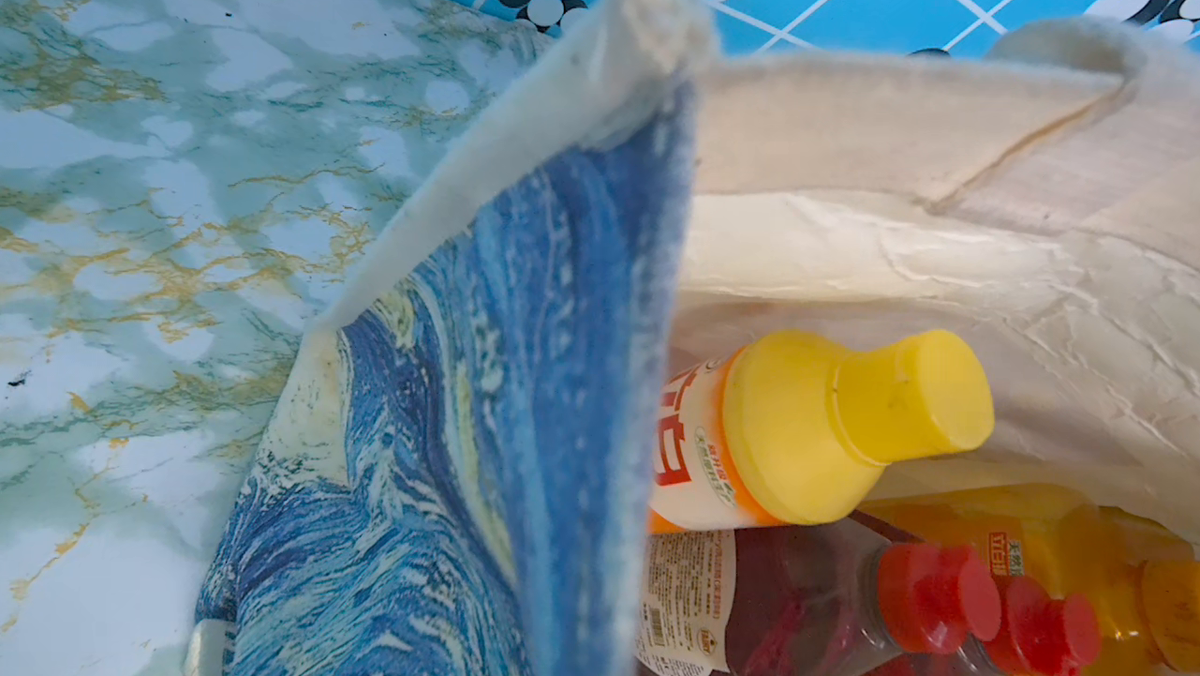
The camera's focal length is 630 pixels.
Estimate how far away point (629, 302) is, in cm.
6.3
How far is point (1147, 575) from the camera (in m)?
0.242
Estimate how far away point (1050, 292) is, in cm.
17.4
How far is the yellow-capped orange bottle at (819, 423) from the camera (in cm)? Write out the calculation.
Actual size ≈ 5.2 cm
Edge pixels: (814, 335), (825, 522)
Size in the image = √((825 − 814)² + (522 − 335)²) = 187 px
Distance = focal length × actual size / size in the image = 630 × 5.2 / 187 = 17.5 cm
